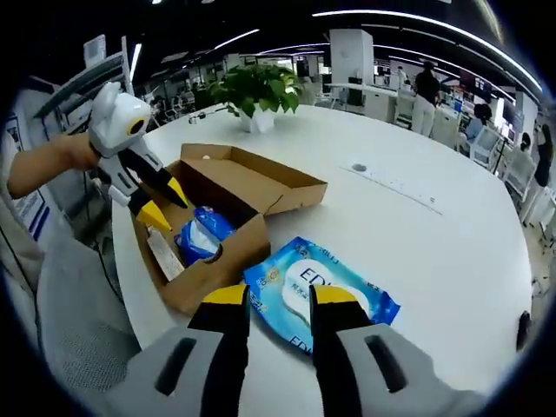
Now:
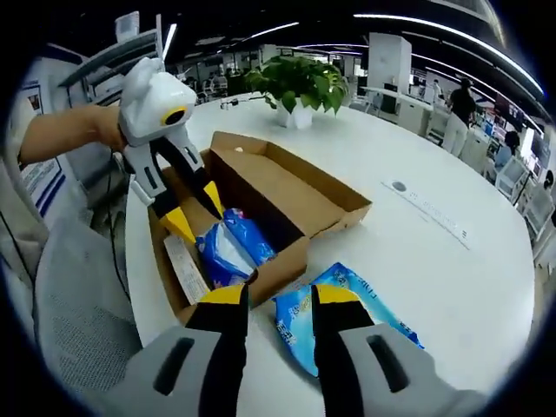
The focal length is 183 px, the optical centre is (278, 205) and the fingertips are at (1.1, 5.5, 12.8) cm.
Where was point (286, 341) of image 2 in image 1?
[257, 310]
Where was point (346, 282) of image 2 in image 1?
[308, 254]
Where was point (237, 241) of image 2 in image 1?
[208, 231]
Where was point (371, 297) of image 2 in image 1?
[333, 263]
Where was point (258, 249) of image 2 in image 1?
[226, 235]
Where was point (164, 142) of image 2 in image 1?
[129, 153]
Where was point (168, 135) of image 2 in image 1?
[132, 146]
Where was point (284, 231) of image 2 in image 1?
[244, 215]
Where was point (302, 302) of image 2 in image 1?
[268, 274]
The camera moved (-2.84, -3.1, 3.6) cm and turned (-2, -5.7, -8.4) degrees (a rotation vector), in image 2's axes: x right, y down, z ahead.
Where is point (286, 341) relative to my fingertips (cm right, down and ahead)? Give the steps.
Match in image 1: (257, 310)
Lens distortion: too large to triangulate
Depth ≈ 14.7 cm
Right of the camera ≈ 0.7 cm
Down from the camera ≈ 13.7 cm
Offset = (right, down, depth) − fingertips = (0.7, 13.7, 14.7) − (1.1, 5.5, 12.8) = (-0.4, 8.2, 1.9) cm
Would the fingertips close on that exact spot? no
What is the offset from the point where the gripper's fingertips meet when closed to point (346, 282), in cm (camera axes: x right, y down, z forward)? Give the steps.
Match in image 1: (308, 254)
Lens distortion: too large to triangulate
Depth ≈ 19.8 cm
Right of the camera ≈ 8.2 cm
Down from the camera ≈ 9.4 cm
Offset = (right, down, depth) − fingertips = (8.2, 9.4, 19.8) − (1.1, 5.5, 12.8) = (7.1, 3.9, 7.0) cm
Would the fingertips close on that exact spot? no
